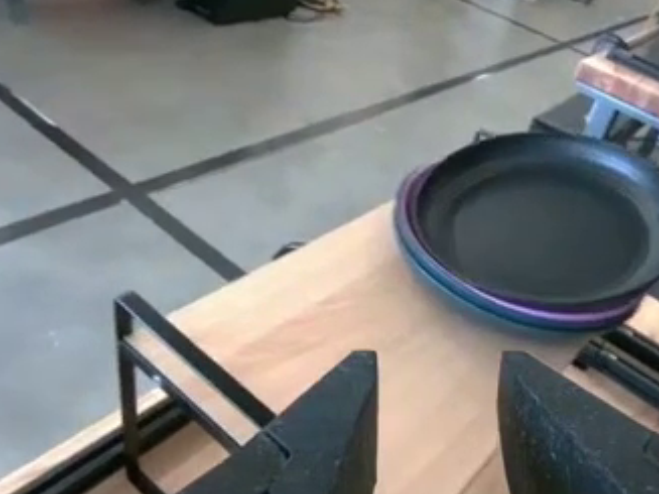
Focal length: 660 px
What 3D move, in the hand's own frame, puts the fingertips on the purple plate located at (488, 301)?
5.6cm right, then 11.3cm down, then 30.3cm forward
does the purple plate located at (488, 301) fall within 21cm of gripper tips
no
